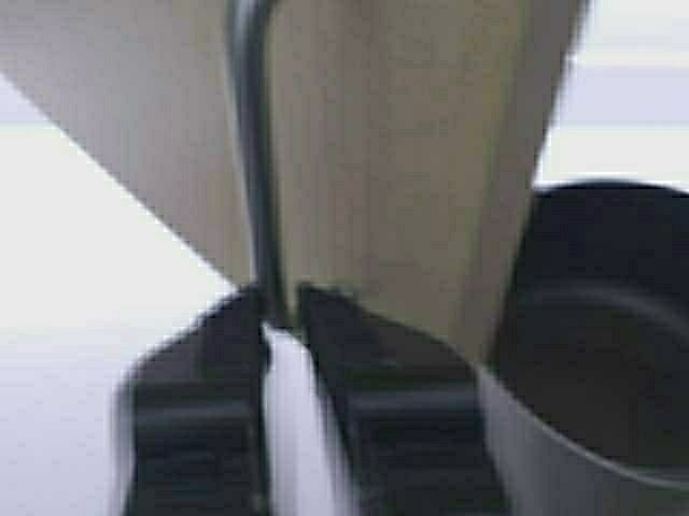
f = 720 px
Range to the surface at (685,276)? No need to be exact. 56 centimeters
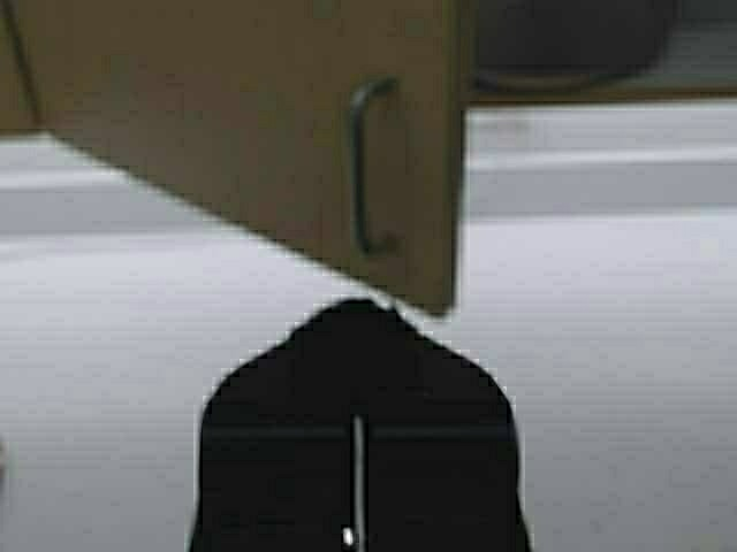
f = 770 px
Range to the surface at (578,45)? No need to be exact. 60 centimeters
